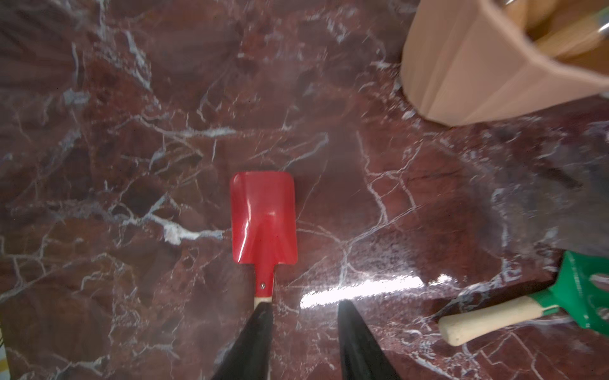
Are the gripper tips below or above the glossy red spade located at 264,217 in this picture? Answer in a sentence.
In the picture, the gripper tips are below the glossy red spade located at 264,217.
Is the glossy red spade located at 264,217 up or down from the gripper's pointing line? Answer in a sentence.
In the gripper frame, the vertical direction toward the glossy red spade located at 264,217 is down.
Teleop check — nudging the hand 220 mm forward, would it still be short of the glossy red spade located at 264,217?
no
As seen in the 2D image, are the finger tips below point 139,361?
No.
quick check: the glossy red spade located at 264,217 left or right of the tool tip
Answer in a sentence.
The glossy red spade located at 264,217 lies to the gripper's left.
